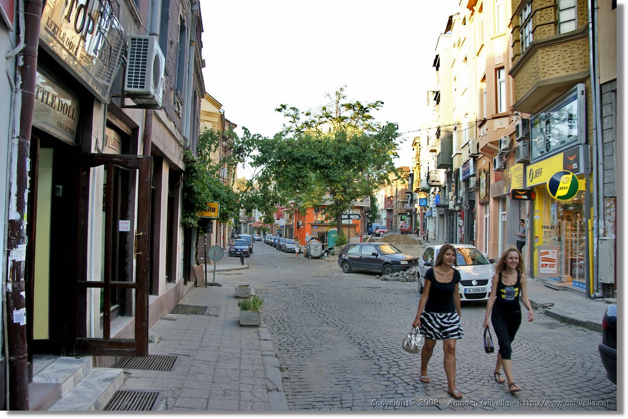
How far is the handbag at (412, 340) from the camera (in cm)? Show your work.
Endpoints: (413, 327), (413, 353)
True size ≈ 30.5 cm
Size in the image = 353 - 327 = 26 px
Focal length ≈ 470 px
Depth = focal length · true size / size in the image = 470 · 30.5 / 26 = 551.3 cm
